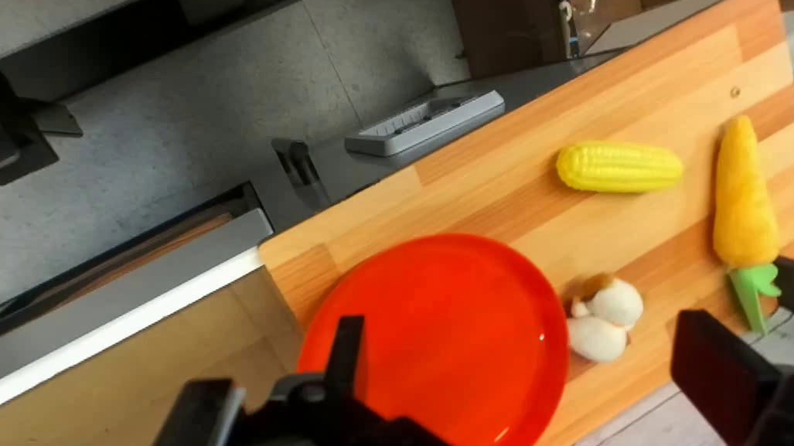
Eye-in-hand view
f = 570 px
A puck slides from the yellow-orange carrot plushie horizontally toward the right border of the image. Will it go over the image's central vertical line?
no
From which side should air be blown at the yellow-orange carrot plushie to move it away from the photo's middle, left or right?
left
Is the doll neither left of the centre nor in the exact middle of the photo?
yes
In standard image coordinates, where y grows downward, which of the doll or the yellow-orange carrot plushie has the larger y value?
the doll
